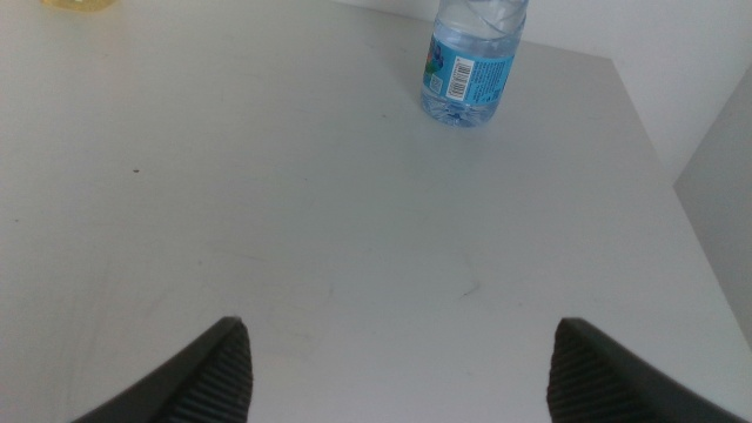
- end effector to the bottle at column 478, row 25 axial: 30 cm.
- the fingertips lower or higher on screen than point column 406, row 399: Higher.
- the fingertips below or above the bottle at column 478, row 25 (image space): Below.
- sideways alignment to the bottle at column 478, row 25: Right 6 cm.
